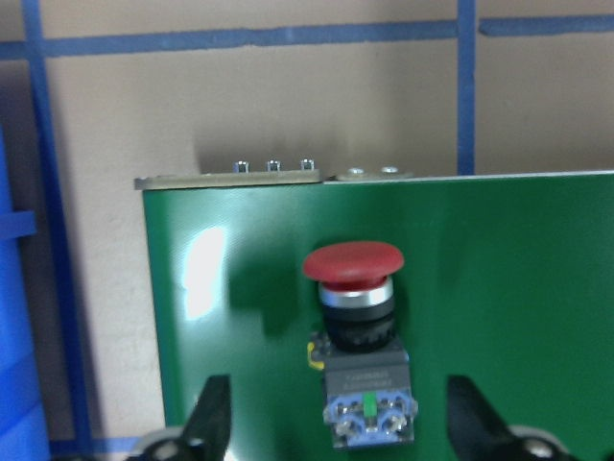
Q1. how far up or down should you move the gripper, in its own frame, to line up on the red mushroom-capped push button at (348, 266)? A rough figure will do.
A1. Up 4cm.

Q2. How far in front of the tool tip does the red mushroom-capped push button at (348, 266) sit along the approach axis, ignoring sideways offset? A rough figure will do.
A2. Approx. 4cm.

